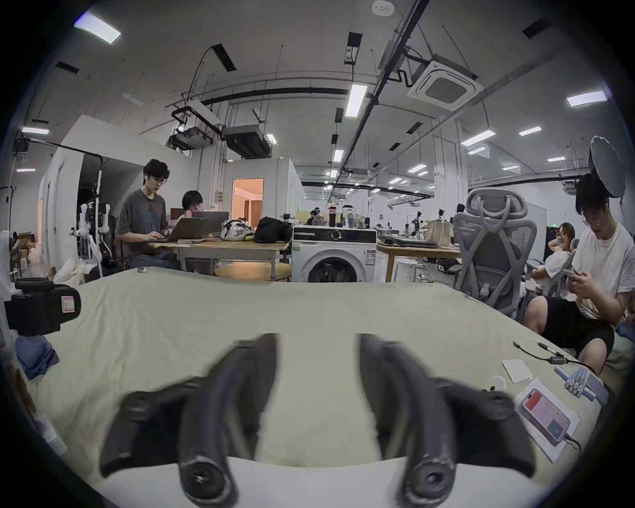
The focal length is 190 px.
| closer: the point at column 224, row 273 or the point at column 349, row 123 | point at column 224, row 273 |
| closer: the point at column 421, row 184 or the point at column 442, row 263 | point at column 442, row 263 |
| closer: the point at column 174, row 211 or the point at column 320, row 344 | point at column 320, row 344 |
